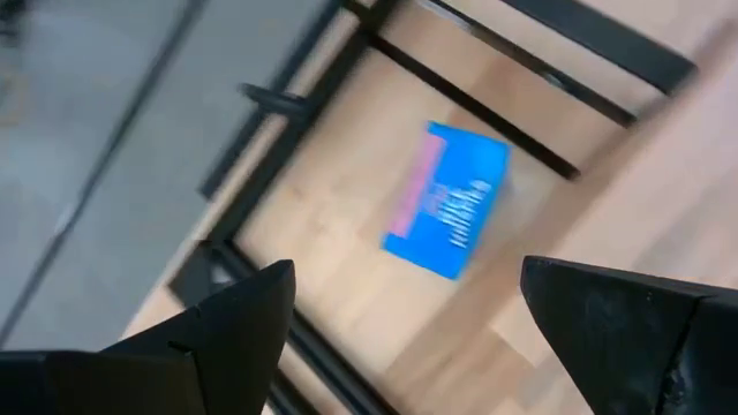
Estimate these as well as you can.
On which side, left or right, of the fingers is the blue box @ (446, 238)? Right.
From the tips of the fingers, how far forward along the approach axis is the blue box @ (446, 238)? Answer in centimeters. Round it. 10 centimeters.
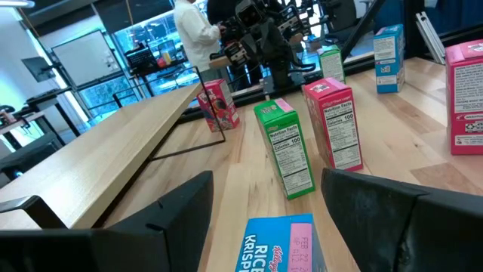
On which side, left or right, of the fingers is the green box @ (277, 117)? Right.
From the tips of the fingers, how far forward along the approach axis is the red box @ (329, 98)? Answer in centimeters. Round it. 20 centimeters.
